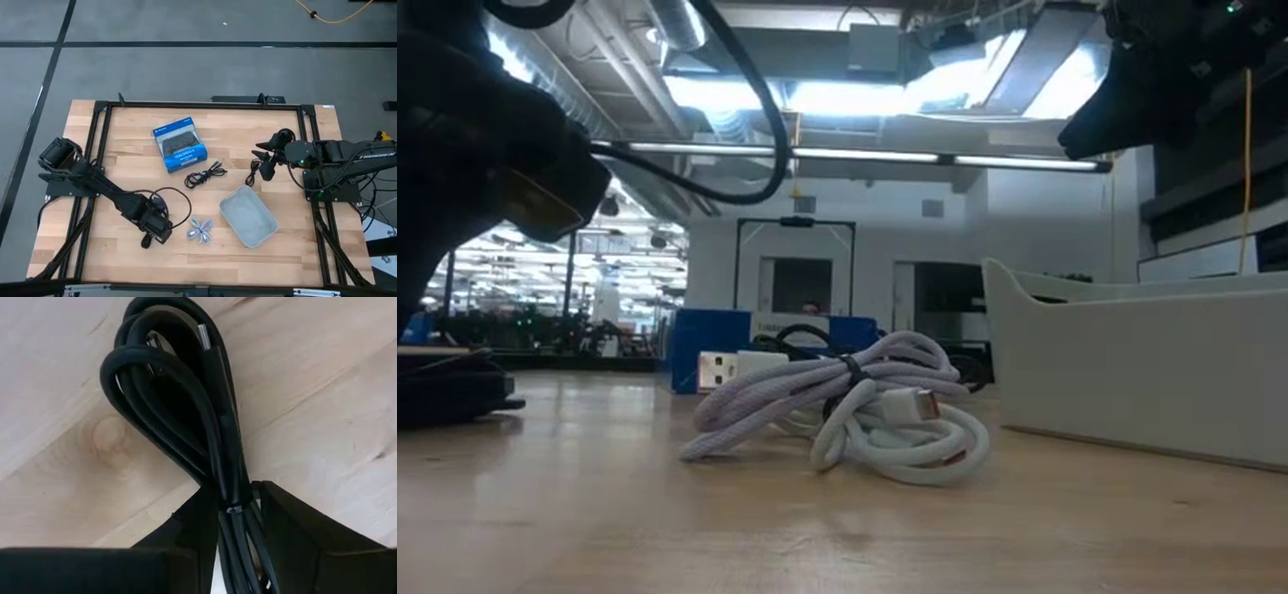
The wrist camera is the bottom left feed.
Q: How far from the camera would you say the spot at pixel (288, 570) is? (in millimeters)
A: 68 mm
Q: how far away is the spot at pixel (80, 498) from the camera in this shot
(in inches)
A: 4.1 in
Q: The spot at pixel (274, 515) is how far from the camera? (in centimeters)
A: 7.7 cm
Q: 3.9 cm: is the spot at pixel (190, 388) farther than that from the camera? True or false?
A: True
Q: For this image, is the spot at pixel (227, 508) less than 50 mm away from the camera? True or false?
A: False
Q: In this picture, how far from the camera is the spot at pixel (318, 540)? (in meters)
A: 0.059 m
